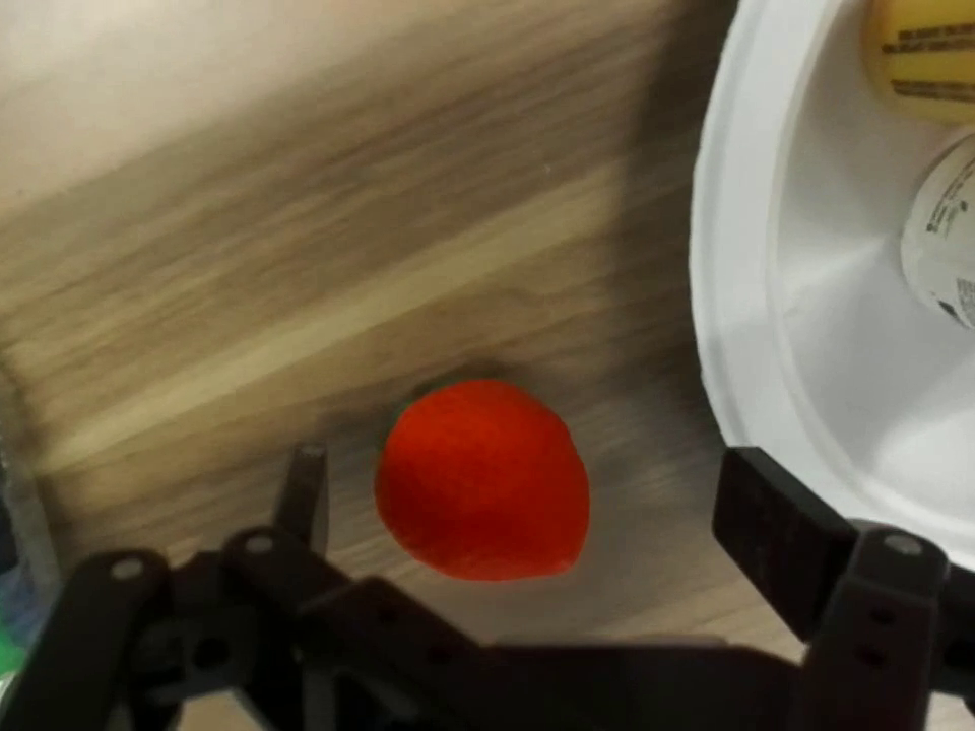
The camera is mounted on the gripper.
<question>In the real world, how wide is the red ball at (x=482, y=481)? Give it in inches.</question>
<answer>1.7 inches</answer>
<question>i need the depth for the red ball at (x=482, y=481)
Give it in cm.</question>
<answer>14.4 centimetres</answer>
